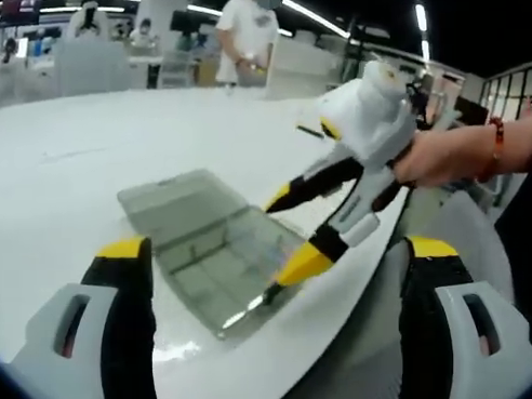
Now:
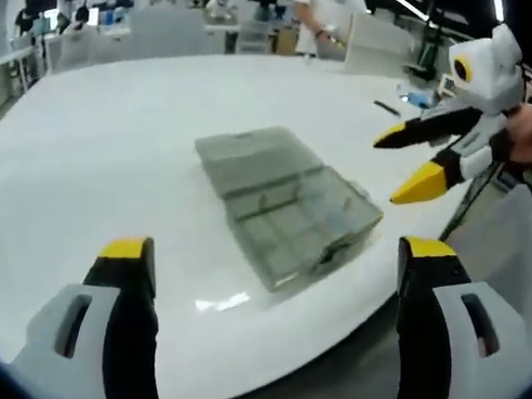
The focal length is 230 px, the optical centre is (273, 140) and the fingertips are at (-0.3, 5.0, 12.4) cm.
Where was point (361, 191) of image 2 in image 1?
[291, 227]
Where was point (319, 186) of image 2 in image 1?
[248, 227]
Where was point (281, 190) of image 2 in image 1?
[210, 236]
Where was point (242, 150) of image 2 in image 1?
[166, 199]
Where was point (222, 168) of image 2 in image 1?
[147, 219]
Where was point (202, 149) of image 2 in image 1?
[126, 201]
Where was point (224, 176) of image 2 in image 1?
[150, 228]
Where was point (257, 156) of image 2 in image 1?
[182, 203]
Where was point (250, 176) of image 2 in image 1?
[177, 226]
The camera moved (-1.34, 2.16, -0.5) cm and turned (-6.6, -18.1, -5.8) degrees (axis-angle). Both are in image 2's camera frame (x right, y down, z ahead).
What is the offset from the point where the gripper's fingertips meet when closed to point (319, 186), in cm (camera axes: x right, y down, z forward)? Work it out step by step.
Same point in image 1: (248, 227)
Lens distortion: too large to triangulate
Depth by eye ≈ 33.9 cm
Right of the camera ≈ 7.0 cm
Down from the camera ≈ 7.0 cm
From the fingertips = (right, down, depth) - fingertips = (7.0, 7.0, 33.9) - (-0.3, 5.0, 12.4) = (7.3, 2.0, 21.5) cm
If I closed now, would that point be between the fingertips? no
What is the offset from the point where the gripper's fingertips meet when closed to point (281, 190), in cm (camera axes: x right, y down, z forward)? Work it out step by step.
Same point in image 1: (210, 236)
Lens distortion: too large to triangulate
Depth by eye ≈ 30.0 cm
Right of the camera ≈ 1.1 cm
Down from the camera ≈ 6.7 cm
From the fingertips = (right, down, depth) - fingertips = (1.1, 6.7, 30.0) - (-0.3, 5.0, 12.4) = (1.4, 1.7, 17.6) cm
If I closed now, would that point be between the fingertips? no
